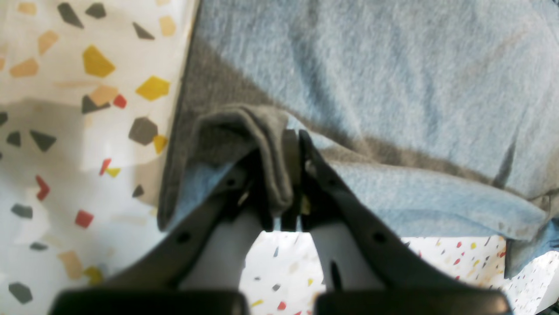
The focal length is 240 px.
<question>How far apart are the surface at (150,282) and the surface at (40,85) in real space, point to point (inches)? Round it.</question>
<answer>Close to 5 in.</answer>
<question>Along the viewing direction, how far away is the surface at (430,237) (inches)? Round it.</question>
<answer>Roughly 9 in from the viewpoint.</answer>
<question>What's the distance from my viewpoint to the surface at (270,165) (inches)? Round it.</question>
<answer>Its depth is about 4 in.</answer>
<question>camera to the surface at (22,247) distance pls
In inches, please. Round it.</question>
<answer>It's roughly 5 in from the lens.</answer>
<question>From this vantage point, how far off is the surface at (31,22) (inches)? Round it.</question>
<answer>Somewhere near 4 in.</answer>
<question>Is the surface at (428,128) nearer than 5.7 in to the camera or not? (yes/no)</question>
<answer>No.</answer>
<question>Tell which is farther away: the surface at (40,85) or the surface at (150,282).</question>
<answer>The surface at (40,85) is farther.</answer>
